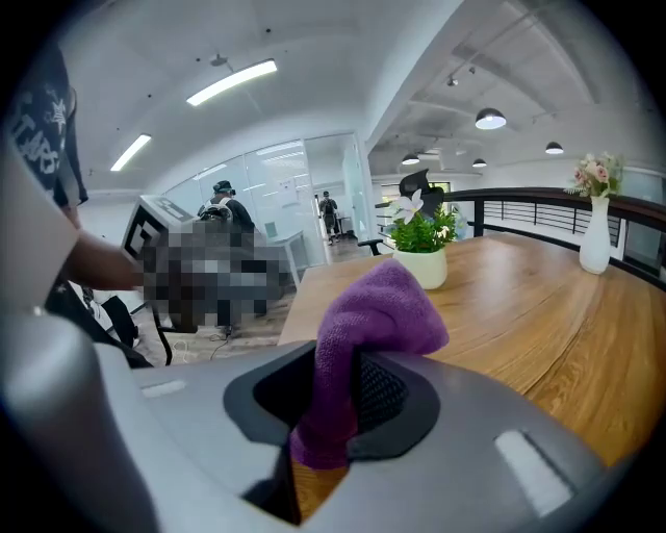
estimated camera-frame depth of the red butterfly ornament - No red butterfly ornament visible
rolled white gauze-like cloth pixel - Not in the image
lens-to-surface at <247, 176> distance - 2.5 m
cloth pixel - <364, 324>
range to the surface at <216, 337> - 1.4 m
